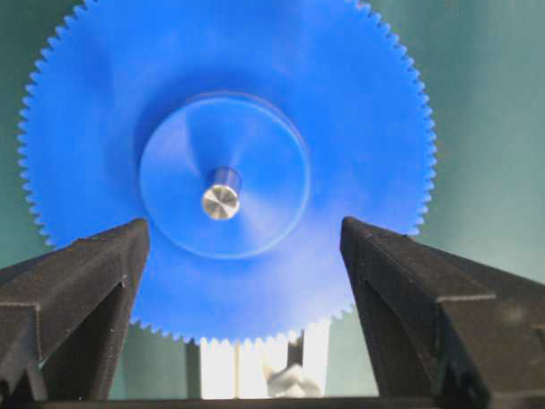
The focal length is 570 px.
How far apart are the point at (49, 383) and the point at (496, 91) in real space, point to point?
A: 44 centimetres
B: 22 centimetres
B
what is distance of the point at (533, 182) to the camera
A: 27 centimetres
B: 13 centimetres
A
what depth is the point at (489, 129) at
A: 14 centimetres
B: 26 centimetres
C: 50 centimetres
B
From the point at (61, 74), how far is the point at (92, 126)?
A: 2 centimetres
B: 3 centimetres
A
I need to know which is nearer the camera, the point at (49, 383) or the point at (92, 126).
A: the point at (49, 383)
B: the point at (92, 126)
A
For this image, determine the depth of the point at (496, 91).
A: 26 centimetres
B: 41 centimetres
A
